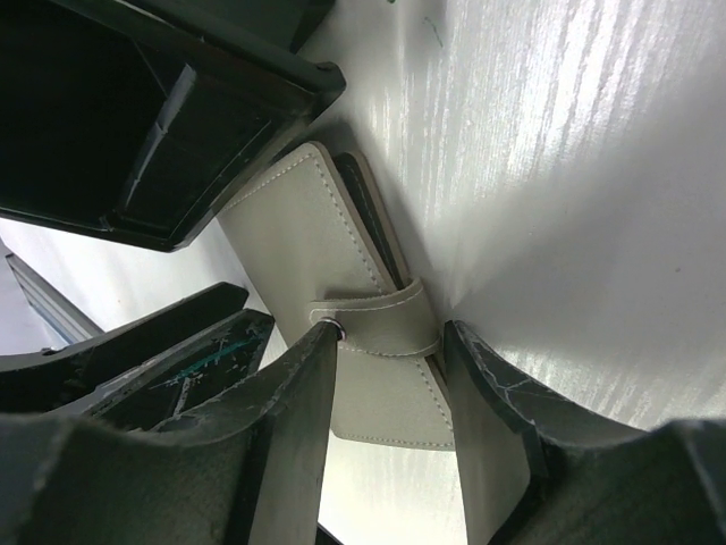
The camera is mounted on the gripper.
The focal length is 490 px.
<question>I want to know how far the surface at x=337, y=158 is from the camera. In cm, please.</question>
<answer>14.6 cm</answer>
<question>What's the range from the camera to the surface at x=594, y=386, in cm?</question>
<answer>12.4 cm</answer>
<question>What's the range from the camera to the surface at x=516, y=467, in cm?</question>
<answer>6.0 cm</answer>
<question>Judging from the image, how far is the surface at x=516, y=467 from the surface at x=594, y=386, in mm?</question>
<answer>76 mm</answer>
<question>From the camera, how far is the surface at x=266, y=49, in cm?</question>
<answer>9.8 cm</answer>
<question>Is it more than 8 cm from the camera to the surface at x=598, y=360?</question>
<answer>yes</answer>
